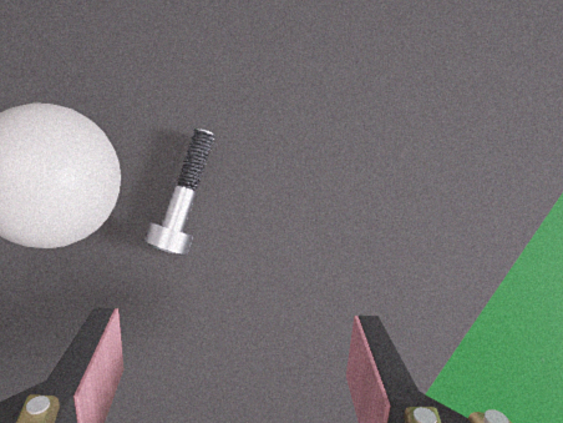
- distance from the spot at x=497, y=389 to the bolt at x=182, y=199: 14.6 cm
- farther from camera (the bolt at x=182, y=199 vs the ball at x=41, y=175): The bolt
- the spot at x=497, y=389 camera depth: 19.1 cm
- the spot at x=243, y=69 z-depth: 20.7 cm
